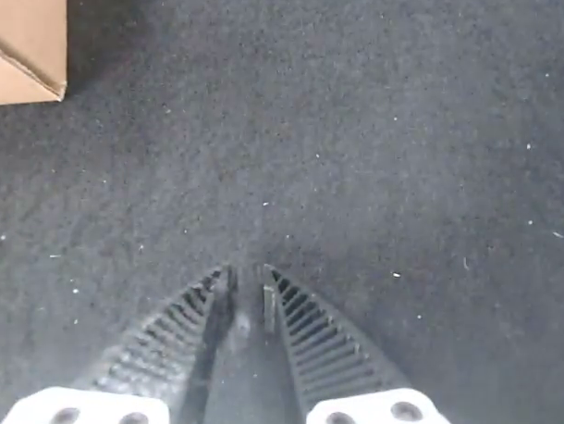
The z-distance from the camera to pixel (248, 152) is 15 cm.
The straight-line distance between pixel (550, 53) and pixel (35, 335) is 21 cm.
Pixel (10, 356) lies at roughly 15 cm from the camera.
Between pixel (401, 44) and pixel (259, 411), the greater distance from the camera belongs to pixel (401, 44).
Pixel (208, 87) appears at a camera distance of 16 cm.
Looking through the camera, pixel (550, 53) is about 15 cm away.
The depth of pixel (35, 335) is 15 cm.
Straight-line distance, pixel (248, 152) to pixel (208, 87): 3 cm.
